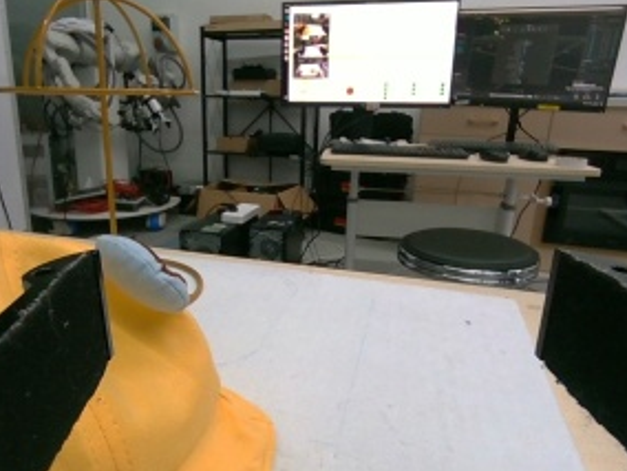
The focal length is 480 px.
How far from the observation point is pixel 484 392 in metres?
0.307

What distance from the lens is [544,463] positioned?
0.248 m

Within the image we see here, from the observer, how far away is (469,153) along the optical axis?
5.167 ft

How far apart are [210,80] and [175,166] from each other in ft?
2.195

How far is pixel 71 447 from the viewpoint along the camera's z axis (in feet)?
0.472

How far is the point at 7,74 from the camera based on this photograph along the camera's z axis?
2024 millimetres

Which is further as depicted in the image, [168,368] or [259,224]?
[259,224]

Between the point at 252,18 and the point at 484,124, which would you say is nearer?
the point at 484,124

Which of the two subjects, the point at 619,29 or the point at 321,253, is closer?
the point at 619,29

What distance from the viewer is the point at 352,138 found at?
1.894m

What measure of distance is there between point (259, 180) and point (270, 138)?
1.237 ft

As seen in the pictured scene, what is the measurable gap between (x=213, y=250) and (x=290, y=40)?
2.653ft

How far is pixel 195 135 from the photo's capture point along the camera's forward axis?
3419mm

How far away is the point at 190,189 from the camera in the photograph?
3.341 metres

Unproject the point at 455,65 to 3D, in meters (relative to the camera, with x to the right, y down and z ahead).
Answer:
(0.490, -0.591, 1.725)

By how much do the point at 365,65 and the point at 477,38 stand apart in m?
0.390

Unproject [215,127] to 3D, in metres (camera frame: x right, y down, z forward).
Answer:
(-0.716, -0.783, 3.444)
